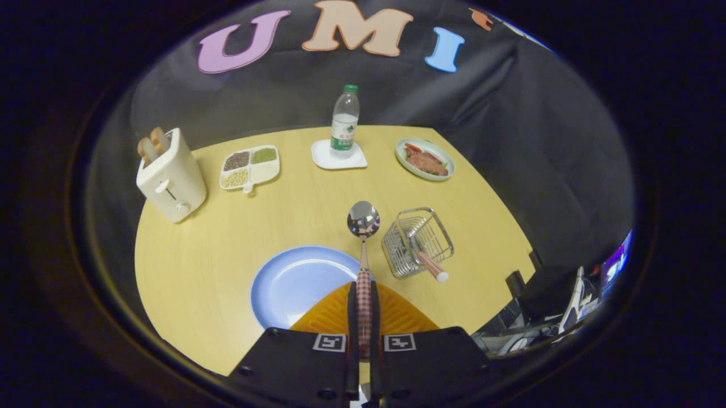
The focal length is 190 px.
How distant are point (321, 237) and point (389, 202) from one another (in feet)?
0.611

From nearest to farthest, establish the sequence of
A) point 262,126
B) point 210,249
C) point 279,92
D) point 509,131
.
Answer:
point 210,249
point 279,92
point 262,126
point 509,131

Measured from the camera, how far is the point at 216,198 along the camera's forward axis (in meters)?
0.326

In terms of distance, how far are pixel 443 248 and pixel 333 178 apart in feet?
1.021

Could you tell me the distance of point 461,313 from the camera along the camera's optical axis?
28.4 centimetres

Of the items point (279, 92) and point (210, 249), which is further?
point (279, 92)

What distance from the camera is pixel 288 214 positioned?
0.353m

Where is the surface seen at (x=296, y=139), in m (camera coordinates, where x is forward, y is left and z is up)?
(0.508, 0.218, 0.257)

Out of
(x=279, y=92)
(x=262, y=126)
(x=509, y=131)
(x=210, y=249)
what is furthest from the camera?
(x=509, y=131)

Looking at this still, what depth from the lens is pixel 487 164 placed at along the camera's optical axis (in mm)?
836

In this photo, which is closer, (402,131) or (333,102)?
(333,102)

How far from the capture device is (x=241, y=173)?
1.188 feet

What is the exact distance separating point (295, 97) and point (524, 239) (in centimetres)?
93.8

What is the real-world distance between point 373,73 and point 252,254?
2.305 feet

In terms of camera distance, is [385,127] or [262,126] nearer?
[262,126]

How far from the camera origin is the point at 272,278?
0.257 metres

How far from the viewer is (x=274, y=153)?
1.392 ft

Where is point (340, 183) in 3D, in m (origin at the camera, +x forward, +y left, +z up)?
(0.434, 0.063, 0.076)

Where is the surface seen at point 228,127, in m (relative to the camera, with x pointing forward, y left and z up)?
(0.455, 0.489, 0.345)

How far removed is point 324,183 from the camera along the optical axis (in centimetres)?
42.3

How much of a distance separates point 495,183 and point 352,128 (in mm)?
855

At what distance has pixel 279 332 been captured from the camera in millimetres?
62

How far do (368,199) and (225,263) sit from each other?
342 millimetres
